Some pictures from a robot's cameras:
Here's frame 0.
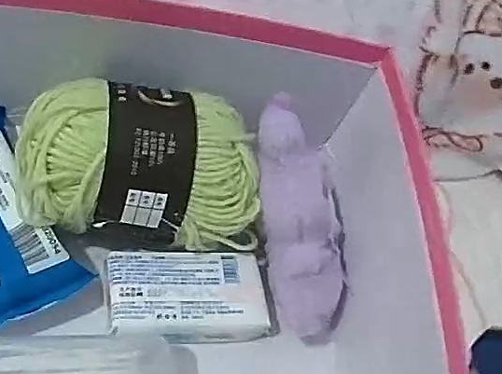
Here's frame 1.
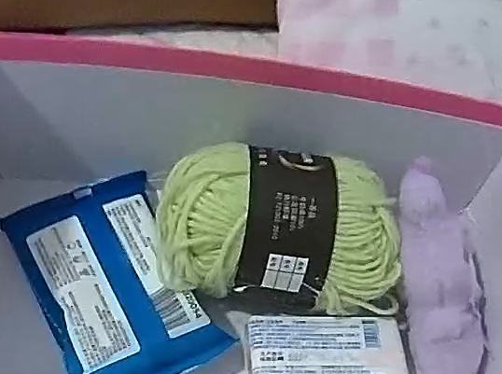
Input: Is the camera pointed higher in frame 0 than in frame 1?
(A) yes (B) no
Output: (B) no
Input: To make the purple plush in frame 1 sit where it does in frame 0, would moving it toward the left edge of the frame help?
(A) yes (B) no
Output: (A) yes
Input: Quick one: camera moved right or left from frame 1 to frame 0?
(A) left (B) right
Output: (B) right
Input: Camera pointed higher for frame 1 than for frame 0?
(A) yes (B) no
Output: (A) yes
